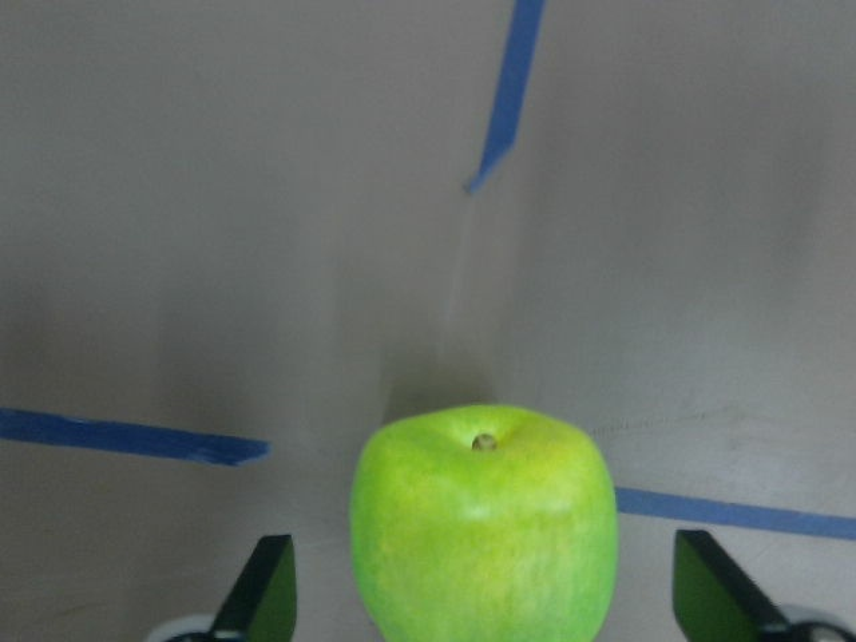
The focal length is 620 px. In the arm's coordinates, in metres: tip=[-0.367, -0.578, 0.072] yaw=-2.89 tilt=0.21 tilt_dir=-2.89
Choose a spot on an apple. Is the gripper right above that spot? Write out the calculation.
Apple: at (486, 520)
Going straight down, the gripper lands at: (479, 545)
Error right in the image ≈ 0.003 m
Error up in the image ≈ 0.007 m
Image right, in the arm's axes = (cos(yaw), sin(yaw)) = (cos(-2.89), sin(-2.89)) = (-0.969, -0.249)
Image up, in the arm's axes = (-sin(yaw), cos(yaw)) = (0.249, -0.969)
Move = error right × image right + error up × image up = 0.003 × (-0.969, -0.249) + 0.007 × (0.249, -0.969) = (-0.001, -0.008) m
Goal = tip + move = (-0.367, -0.578) + (-0.001, -0.008) = (-0.368, -0.586) m
Distance to move = √((-0.001)² + (-0.008)²) = 0.008 m
Lined up (within 0.02 m)? 0.008 < 0.02, so yes
